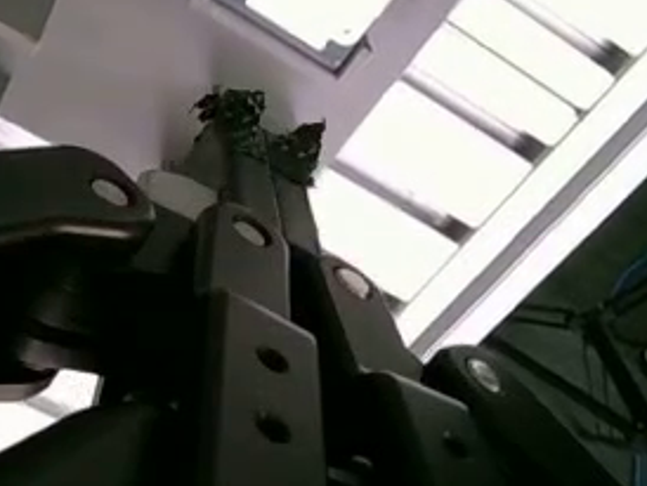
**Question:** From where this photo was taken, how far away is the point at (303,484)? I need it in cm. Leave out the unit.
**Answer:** 7.9

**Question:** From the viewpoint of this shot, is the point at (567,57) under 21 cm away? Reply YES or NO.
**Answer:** NO

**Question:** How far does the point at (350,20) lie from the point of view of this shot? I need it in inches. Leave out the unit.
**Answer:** 11.3

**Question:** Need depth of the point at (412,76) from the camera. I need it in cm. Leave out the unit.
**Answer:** 32.3

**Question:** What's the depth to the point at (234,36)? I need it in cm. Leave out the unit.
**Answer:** 29.9

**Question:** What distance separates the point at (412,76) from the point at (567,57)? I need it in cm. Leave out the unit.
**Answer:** 5.2

